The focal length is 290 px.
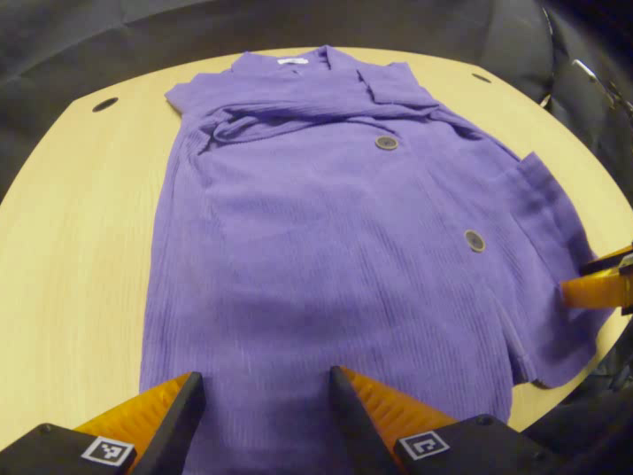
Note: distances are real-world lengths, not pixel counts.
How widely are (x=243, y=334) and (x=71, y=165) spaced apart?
36.0 centimetres

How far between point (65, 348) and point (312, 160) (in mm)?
279

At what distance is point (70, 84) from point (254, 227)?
0.728 meters

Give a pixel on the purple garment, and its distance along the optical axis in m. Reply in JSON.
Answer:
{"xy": [334, 257], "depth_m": 0.194}

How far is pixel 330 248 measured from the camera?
0.198 meters

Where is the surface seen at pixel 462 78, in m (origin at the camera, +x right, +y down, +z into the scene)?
(0.350, -0.402, 0.479)

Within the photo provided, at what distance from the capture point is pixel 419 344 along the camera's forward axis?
15.9 cm

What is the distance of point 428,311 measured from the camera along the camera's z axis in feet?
0.568

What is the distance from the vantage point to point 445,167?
0.263 m

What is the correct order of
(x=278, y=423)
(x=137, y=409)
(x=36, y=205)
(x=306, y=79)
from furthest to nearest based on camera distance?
1. (x=306, y=79)
2. (x=36, y=205)
3. (x=278, y=423)
4. (x=137, y=409)

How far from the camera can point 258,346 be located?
0.502 feet

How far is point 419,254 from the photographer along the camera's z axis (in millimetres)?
199

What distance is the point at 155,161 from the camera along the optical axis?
0.260 metres

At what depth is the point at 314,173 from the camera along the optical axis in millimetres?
243

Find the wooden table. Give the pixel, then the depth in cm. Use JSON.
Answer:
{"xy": [49, 284], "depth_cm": 16.4}

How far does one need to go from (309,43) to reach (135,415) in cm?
75.7

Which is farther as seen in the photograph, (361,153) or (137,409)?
(361,153)

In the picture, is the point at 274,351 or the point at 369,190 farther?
the point at 369,190

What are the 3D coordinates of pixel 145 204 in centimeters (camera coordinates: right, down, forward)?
(-15.2, -3.7, 22.1)
